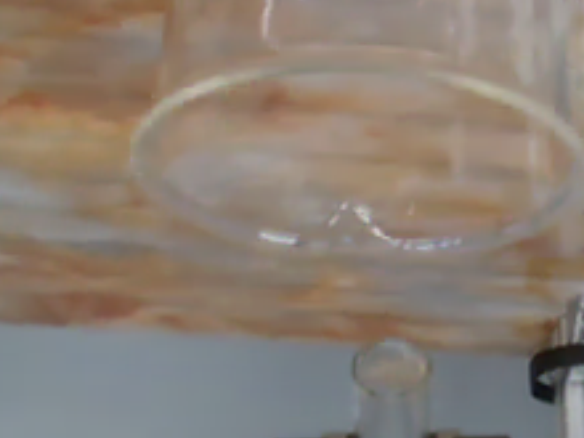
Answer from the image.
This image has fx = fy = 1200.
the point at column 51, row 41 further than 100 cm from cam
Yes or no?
No.
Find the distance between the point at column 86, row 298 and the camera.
70.3 cm.
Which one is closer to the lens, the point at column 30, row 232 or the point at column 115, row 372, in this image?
Looks like the point at column 30, row 232.
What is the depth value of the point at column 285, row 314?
Roughly 70.8 cm from the viewpoint.
